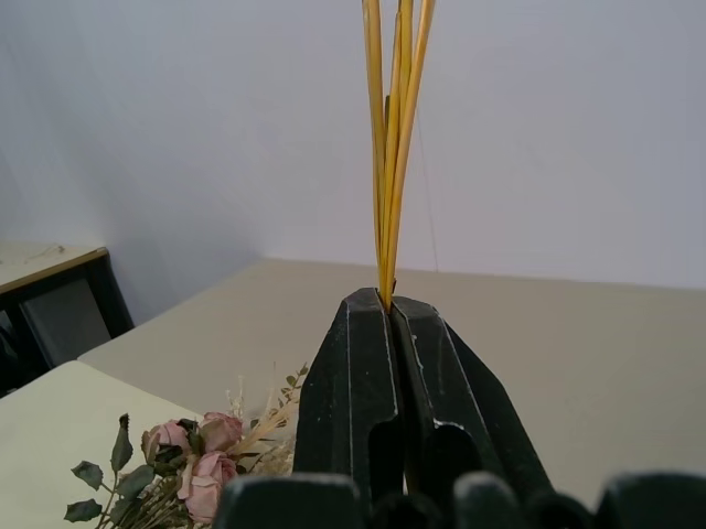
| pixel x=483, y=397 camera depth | 6.4 centimetres |
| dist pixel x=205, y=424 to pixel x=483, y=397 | 29.6 centimetres |
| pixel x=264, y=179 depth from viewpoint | 83.1 centimetres |
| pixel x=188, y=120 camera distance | 87.2 centimetres |
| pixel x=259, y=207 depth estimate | 86.4 centimetres |
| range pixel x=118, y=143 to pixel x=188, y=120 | 26.0 centimetres |
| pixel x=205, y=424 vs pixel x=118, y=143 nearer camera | Pixel x=205, y=424 |
